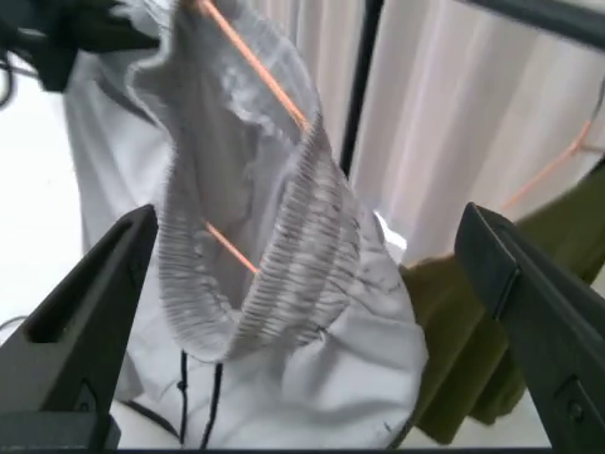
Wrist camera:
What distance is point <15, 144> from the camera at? roughly 2.08 metres
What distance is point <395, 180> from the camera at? roughly 1.70 metres
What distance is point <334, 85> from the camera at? roughly 1.75 metres
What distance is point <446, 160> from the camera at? roughly 1.36 metres
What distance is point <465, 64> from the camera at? roughly 1.20 metres
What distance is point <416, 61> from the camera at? roughly 1.42 metres
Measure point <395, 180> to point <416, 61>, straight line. roughly 0.47 metres
